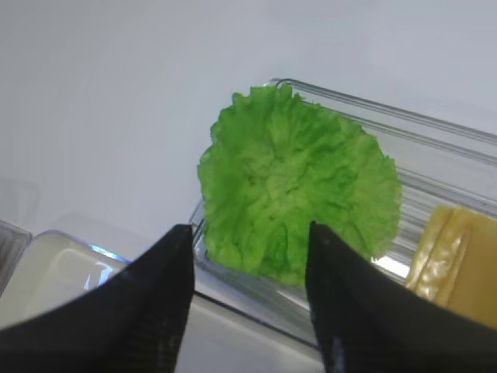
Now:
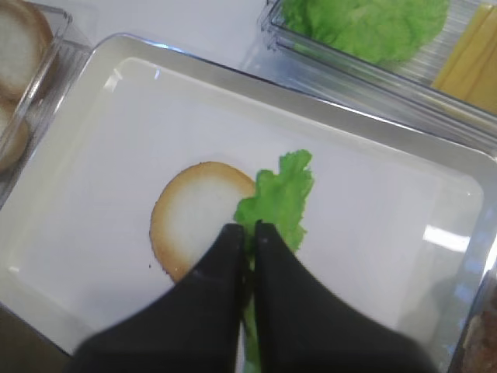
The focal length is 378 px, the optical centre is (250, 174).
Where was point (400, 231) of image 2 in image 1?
out of view
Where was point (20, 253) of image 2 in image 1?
out of view
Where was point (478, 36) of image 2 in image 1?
[439, 251]
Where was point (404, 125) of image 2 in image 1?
hidden
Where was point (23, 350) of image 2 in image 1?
out of view
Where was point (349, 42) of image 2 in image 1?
[288, 261]
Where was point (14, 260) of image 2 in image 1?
out of view
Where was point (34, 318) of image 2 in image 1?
out of view
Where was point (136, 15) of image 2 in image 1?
[76, 196]
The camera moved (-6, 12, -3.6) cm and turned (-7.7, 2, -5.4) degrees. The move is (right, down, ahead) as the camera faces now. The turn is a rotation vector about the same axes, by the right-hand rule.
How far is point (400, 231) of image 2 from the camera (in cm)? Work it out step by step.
In image 1: out of view, so can't triangulate
Depth by eye ≈ 27.6 cm
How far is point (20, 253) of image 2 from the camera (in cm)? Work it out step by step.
In image 1: out of view, so can't triangulate
Depth by eye ≈ 34.7 cm
